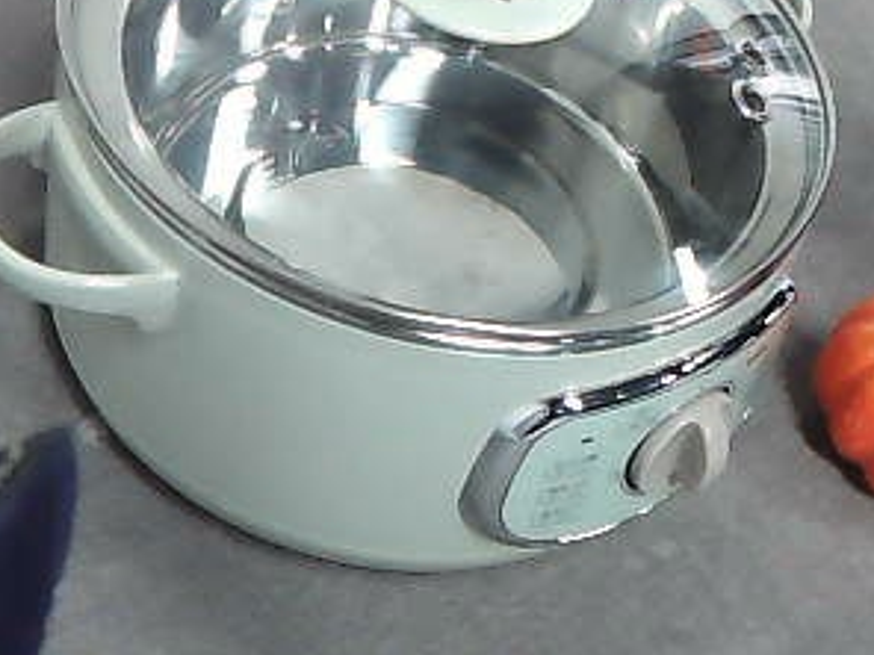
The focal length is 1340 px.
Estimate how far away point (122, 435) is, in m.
0.418
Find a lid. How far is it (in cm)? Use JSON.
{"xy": [488, 146], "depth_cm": 54.5}
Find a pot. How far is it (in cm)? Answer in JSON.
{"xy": [429, 140], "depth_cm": 54.8}
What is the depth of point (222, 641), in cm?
41.1
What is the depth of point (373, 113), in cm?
53.8
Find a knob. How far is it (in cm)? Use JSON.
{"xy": [683, 449], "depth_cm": 38.7}
